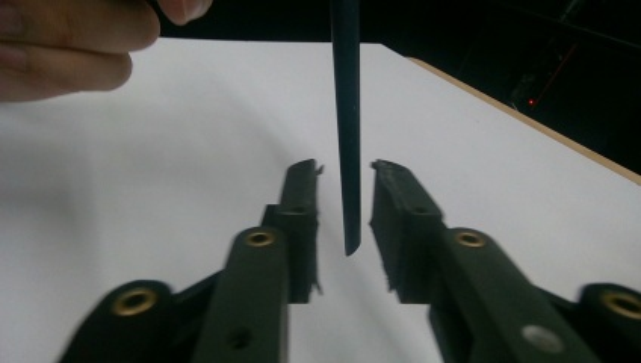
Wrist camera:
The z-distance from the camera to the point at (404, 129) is 320 mm.
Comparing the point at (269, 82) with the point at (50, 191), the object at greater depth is the point at (269, 82).
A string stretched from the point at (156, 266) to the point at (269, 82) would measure 239 mm.
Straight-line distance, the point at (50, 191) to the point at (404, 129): 274 mm.
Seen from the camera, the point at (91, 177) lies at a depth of 186 mm.
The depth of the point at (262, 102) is 303 mm.
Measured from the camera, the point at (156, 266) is 151 mm away.
